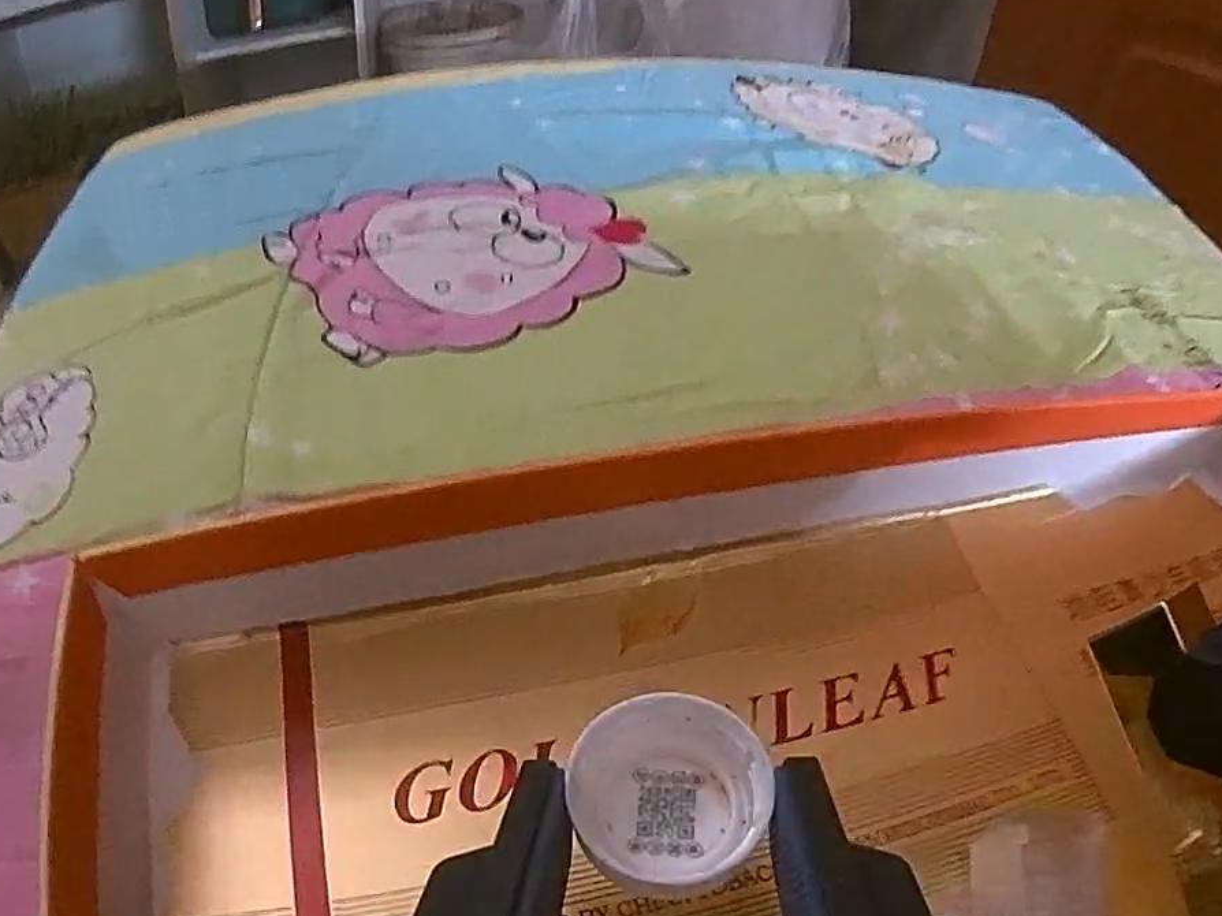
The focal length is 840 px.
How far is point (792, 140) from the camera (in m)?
0.317
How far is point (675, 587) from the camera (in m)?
0.173
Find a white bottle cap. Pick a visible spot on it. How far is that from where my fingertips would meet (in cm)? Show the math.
Where the fingertips would meet: pixel (672, 786), depth ≈ 13.1 cm
White bottle cap: pixel (670, 781), depth ≈ 12.1 cm
Ahead = object depth - fingertip depth = 12.1 - 13.1 = -1.0 cm
Right of the fingertips ≈ 0.0 cm
Down from the fingertips ≈ -0.3 cm
Straight-line distance = √(ahead² + right² + down²) = √((-1.0)² + 0.0² + (-0.3)²) = 1.0 cm
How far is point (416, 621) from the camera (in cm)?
16.2
